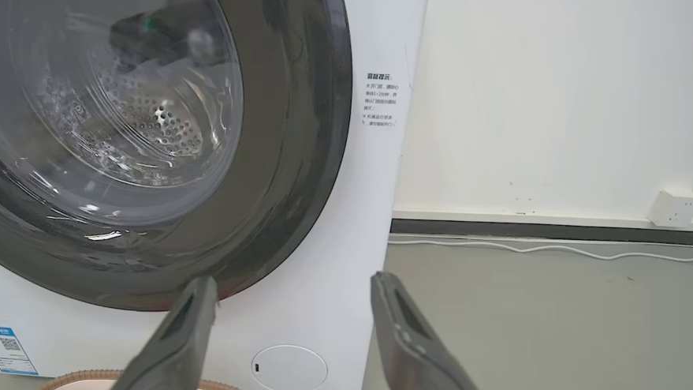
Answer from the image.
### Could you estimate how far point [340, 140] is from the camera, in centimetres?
37.1 centimetres.

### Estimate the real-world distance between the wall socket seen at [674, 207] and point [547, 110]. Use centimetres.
54.0 centimetres.

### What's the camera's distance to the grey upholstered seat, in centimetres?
Not in the image.

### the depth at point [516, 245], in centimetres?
128.3 centimetres.

